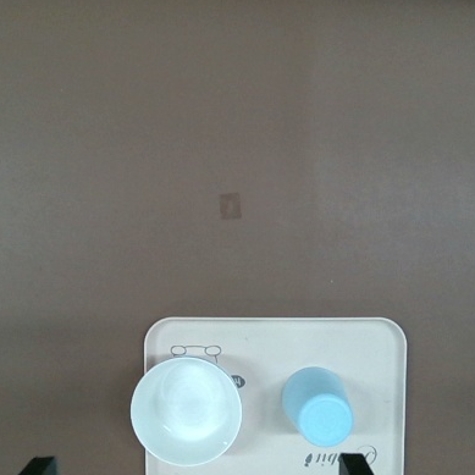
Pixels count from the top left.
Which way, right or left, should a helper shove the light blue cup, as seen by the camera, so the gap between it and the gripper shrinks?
left
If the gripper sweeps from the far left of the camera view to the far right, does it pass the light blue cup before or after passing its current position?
after
